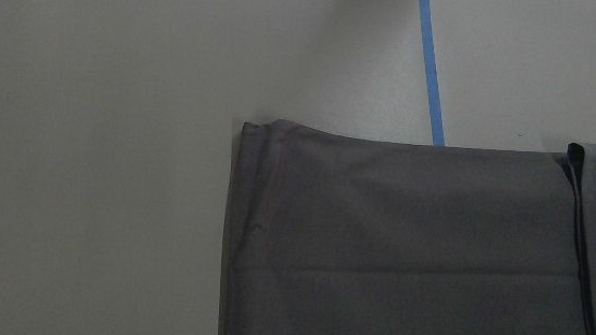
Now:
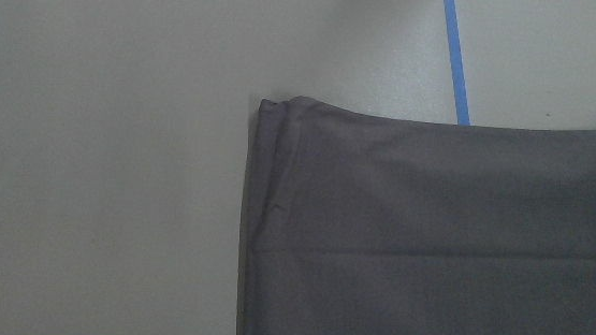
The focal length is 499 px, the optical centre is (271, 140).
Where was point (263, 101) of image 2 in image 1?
[245, 124]
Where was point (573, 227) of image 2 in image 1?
[542, 244]
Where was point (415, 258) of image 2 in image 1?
[389, 275]
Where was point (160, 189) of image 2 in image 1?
[145, 209]
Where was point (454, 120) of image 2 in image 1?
[430, 141]
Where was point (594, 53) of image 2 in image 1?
[564, 76]
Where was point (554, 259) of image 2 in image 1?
[523, 275]
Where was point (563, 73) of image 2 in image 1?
[534, 95]
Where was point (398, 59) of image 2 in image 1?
[376, 82]
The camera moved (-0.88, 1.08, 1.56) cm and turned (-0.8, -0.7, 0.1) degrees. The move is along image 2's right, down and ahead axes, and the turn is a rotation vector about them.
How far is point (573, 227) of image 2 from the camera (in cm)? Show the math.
Same point in image 1: (542, 244)
Lens distortion: small
Corrected for the turn = (542, 244) rotated by (0.8, 0.7, -0.1) degrees = (549, 237)
Parallax in x = 549 − 573 = -24 px
Pixels from centre = 549 − 271 = 278 px
Depth = (focal length × move right − pixels from centre × move ahead) / parallax = (499 × (-0.88) − 278 × 1.56) / (-24) = (-439.12 − 433.68) / (-24) = -872.8 / (-24) = 36.4 cm
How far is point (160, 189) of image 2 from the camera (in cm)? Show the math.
Same point in image 1: (145, 209)
Lens distortion: small
Corrected for the turn = (145, 209) rotated by (0.8, 0.7, -0.1) degrees = (152, 202)
Parallax in y = 202 − 189 = 13 px
Pixels from centre = 202 − 140 = 62 px
Depth = (focal length × move down − pixels from centre × move ahead) / parallax = (499 × 1.08 − 62 × 1.56) / 13 = (538.92 − 96.72) / 13 = 442.2 / 13 = 34.0 cm
